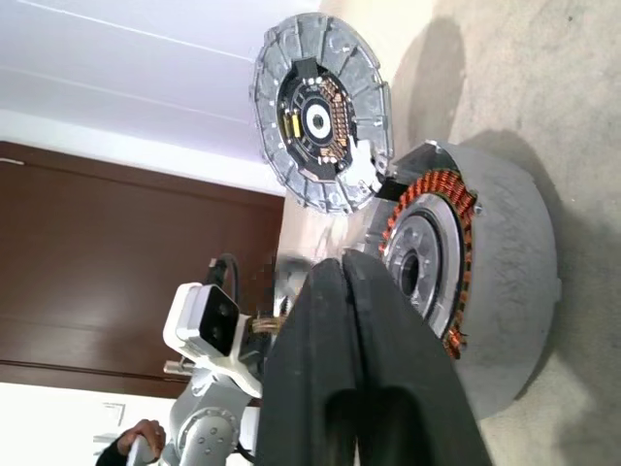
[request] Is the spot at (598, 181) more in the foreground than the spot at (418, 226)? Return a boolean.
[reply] True
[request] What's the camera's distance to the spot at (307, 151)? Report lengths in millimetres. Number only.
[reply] 211
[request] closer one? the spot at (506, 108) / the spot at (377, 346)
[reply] spot at (377, 346)
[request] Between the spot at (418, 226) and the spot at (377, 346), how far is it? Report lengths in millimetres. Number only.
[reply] 95
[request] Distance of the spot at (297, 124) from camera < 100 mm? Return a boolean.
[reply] False
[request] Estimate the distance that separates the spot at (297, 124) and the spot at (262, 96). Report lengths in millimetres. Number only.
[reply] 27
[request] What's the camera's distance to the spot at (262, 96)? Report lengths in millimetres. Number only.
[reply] 215
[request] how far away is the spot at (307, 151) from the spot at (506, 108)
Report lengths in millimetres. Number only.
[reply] 98
